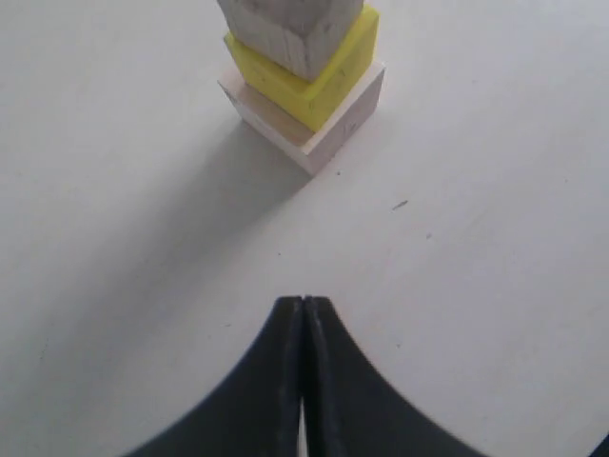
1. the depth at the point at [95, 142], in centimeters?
39.7 cm
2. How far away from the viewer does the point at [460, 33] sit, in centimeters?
38.3 cm
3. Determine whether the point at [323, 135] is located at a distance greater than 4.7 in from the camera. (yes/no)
Yes
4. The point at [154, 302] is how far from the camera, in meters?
0.374 m
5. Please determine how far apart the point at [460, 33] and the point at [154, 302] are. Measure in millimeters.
327 mm
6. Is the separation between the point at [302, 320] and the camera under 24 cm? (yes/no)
Yes
